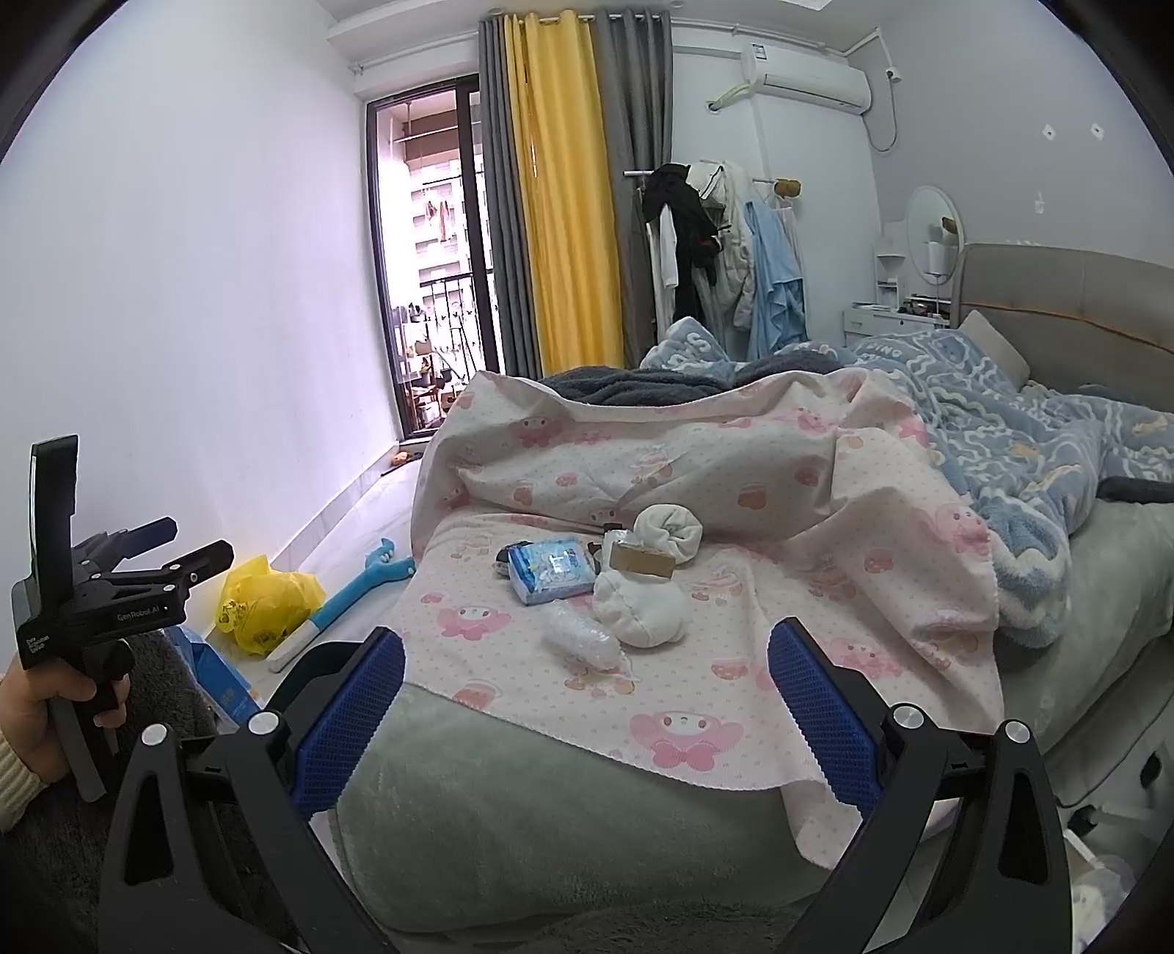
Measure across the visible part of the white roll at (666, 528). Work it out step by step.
True span ≈ 7.0 cm
Edge pixels: (638, 515), (699, 545)
Span in the image = √((699 - 638)² + (545 - 515)²) = 68 px
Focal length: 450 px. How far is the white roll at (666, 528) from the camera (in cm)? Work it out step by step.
Distance = focal length · true span / span in the image = 450 · 7.0 / 68 = 46.3 cm
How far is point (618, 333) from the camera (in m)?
2.127
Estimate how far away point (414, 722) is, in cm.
28.1
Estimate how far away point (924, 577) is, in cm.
26.5
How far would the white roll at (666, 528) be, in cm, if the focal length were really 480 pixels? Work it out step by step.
Distance = focal length · true span / span in the image = 480 · 7.0 / 68 = 49.4 cm
